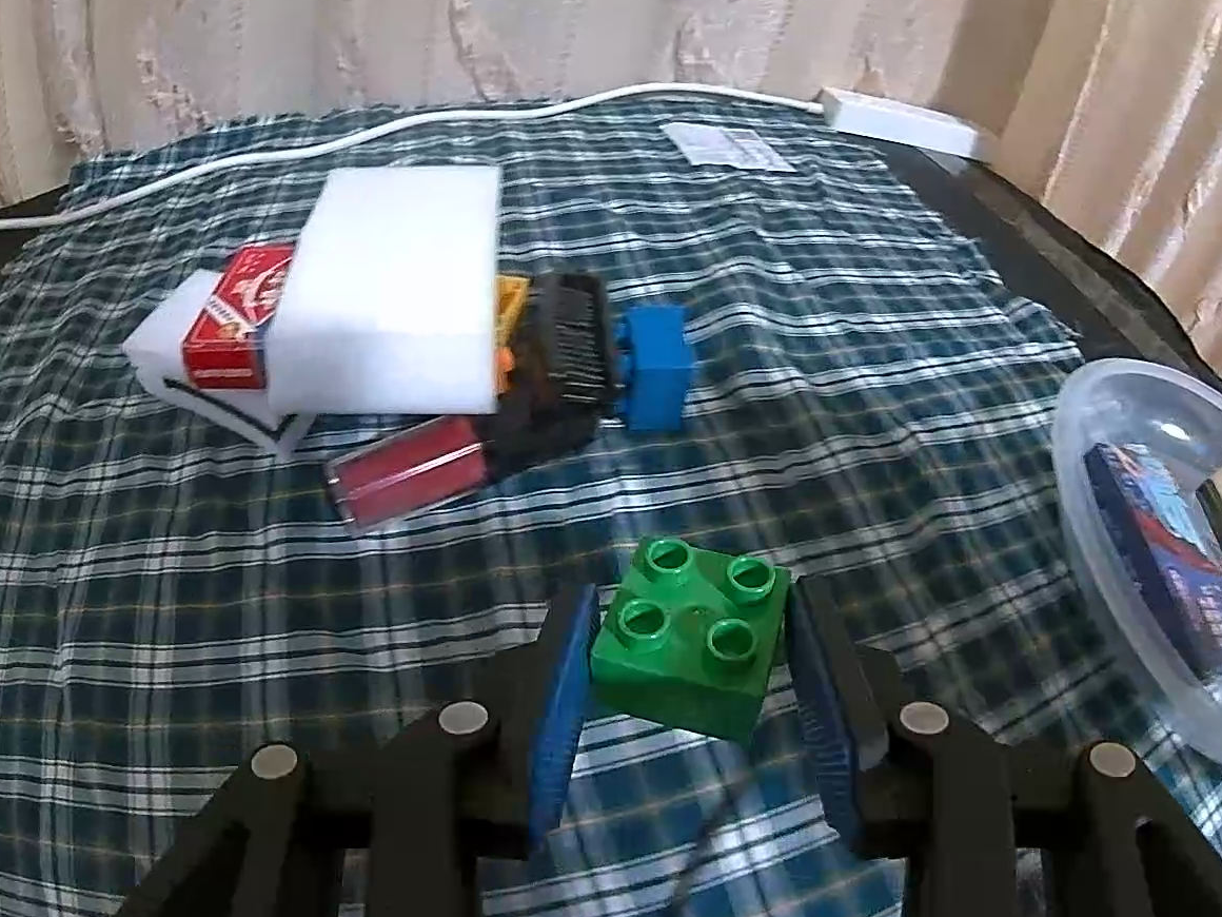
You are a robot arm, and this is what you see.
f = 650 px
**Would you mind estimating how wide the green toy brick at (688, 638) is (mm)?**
~30 millimeters

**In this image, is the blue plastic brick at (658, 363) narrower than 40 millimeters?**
Yes

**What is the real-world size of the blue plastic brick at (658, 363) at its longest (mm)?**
~45 millimeters

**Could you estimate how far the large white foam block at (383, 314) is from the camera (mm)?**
~139 millimeters

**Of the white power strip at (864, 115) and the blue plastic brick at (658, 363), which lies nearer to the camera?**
The blue plastic brick

